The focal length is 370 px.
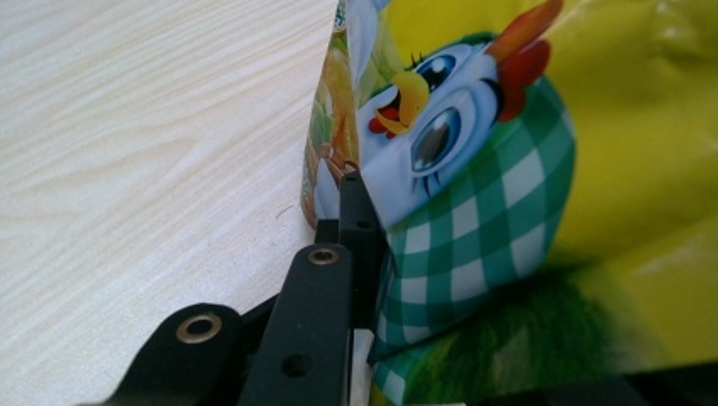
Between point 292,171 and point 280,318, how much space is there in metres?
0.111

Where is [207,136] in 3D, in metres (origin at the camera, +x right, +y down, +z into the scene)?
(-0.072, -0.032, 0.174)

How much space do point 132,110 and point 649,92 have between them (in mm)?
202

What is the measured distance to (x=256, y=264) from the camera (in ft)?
0.469

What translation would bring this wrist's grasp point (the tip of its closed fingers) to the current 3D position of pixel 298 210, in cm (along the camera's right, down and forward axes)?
(-3.5, -0.4, 4.3)

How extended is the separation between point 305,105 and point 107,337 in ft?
0.426

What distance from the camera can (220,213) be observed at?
15.3 cm

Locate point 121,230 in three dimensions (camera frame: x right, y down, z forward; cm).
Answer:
(-9.5, 1.1, 14.6)

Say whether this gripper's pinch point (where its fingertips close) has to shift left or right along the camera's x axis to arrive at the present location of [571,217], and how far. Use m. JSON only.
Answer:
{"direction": "right", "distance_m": 0.019}

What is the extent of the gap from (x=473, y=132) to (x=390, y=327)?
0.044 metres

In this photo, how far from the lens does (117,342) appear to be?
125 millimetres

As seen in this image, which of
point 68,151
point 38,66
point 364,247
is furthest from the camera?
point 38,66

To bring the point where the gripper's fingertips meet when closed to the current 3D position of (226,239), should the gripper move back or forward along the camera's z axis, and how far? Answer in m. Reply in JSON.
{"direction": "forward", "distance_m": 0.034}

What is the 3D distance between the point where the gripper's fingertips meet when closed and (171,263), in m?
0.087

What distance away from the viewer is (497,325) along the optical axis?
0.060 meters

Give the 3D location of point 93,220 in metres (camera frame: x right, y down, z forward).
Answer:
(-0.107, 0.007, 0.148)

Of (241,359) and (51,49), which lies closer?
(241,359)

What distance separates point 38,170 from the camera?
0.520 ft

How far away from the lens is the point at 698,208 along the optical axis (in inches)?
1.62

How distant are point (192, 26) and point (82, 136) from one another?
9.3 centimetres

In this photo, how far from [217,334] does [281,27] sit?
0.674 feet

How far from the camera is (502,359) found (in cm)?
5.8

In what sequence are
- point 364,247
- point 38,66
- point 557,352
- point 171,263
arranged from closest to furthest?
point 557,352
point 364,247
point 171,263
point 38,66

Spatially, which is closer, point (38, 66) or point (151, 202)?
point (151, 202)

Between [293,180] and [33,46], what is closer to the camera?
[293,180]

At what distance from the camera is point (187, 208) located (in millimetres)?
153

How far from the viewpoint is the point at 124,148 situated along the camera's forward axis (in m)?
0.167
